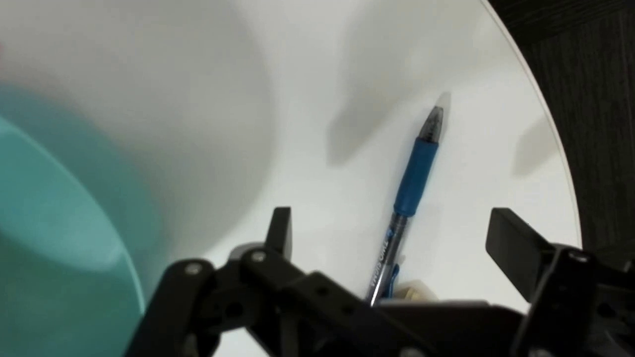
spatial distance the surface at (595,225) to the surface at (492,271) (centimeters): 105.9
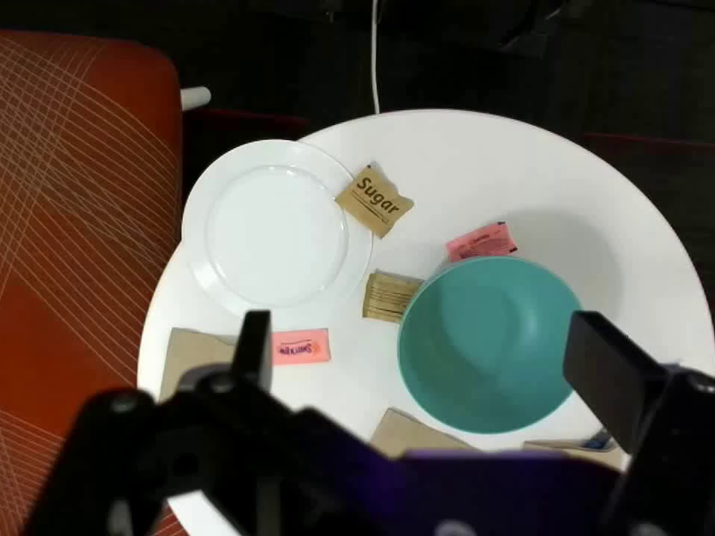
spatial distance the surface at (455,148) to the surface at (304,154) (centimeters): 14.5
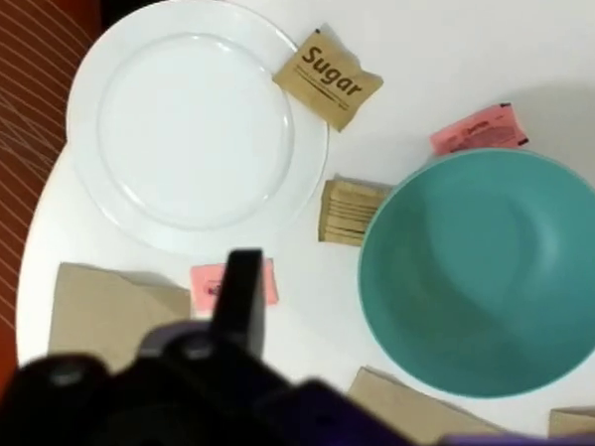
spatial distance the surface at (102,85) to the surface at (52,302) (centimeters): 17.3
